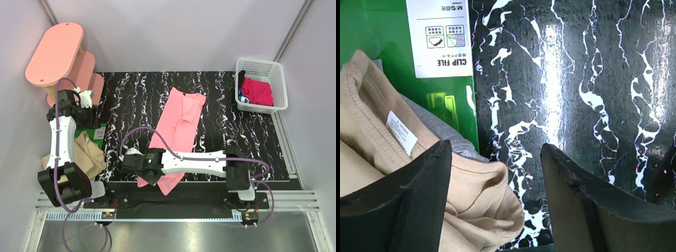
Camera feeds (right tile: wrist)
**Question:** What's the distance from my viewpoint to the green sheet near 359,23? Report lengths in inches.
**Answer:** 10.1 in

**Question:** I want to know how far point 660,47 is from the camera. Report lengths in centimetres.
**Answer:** 30.4 cm

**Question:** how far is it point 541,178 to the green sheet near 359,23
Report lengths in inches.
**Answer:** 9.3 in

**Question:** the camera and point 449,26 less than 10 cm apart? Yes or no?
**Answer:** no

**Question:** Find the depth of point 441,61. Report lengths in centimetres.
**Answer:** 27.1 cm

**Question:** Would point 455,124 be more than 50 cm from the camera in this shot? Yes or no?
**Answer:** no

